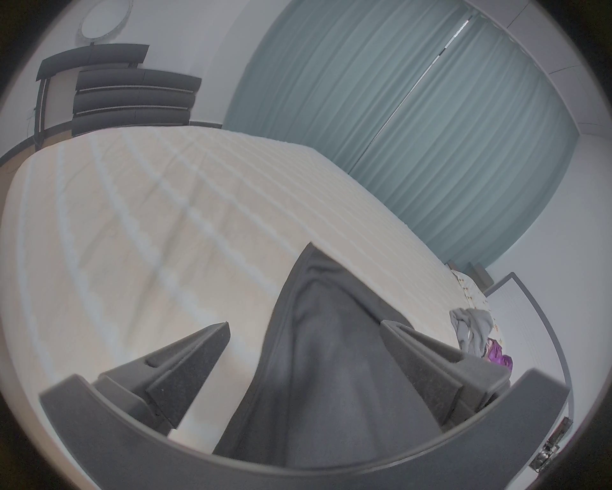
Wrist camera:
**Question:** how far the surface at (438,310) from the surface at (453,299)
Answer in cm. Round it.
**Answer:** About 34 cm

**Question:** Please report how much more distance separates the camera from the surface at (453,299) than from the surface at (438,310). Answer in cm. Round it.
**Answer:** About 19 cm

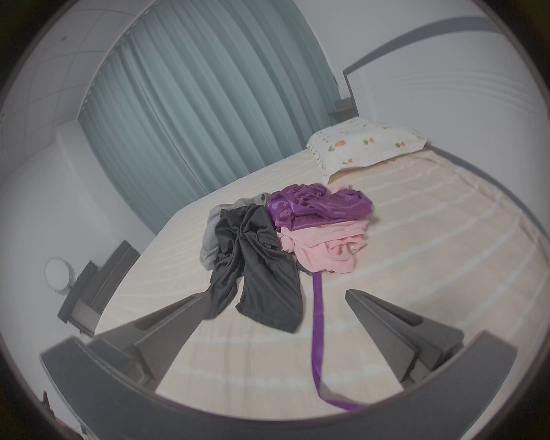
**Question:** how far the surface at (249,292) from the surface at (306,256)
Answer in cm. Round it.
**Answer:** About 15 cm

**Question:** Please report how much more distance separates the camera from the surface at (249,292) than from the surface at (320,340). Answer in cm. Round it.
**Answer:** About 12 cm

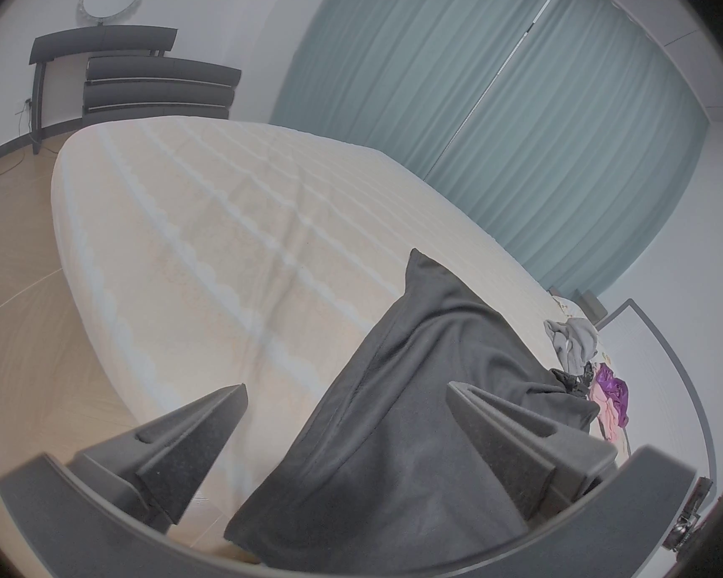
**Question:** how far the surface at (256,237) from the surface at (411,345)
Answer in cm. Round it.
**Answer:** About 18 cm

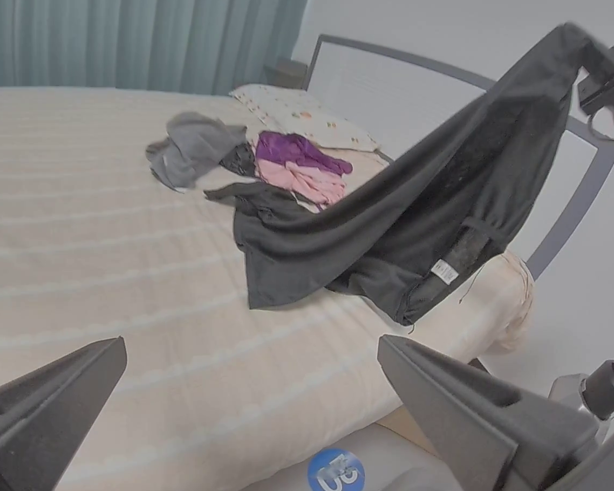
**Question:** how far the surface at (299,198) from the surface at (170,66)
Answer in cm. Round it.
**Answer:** About 132 cm

